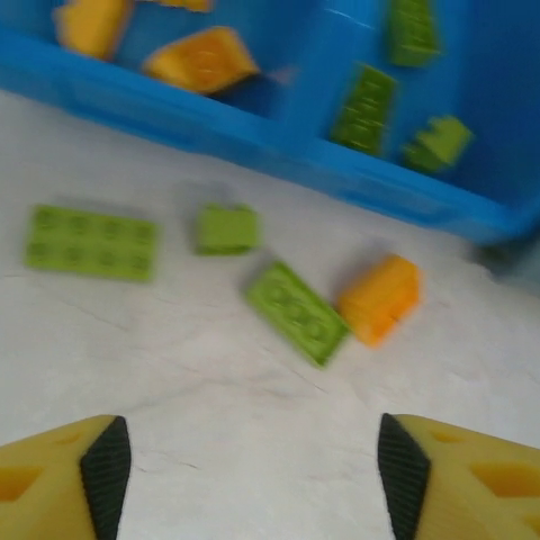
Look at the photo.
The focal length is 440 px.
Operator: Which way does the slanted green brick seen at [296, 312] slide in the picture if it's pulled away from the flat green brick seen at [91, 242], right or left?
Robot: right
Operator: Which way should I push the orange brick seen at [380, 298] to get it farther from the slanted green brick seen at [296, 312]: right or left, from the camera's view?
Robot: right
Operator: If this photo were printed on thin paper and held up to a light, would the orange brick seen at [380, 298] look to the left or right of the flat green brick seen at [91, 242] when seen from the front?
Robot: right
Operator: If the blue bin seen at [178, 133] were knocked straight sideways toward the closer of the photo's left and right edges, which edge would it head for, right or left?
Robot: left
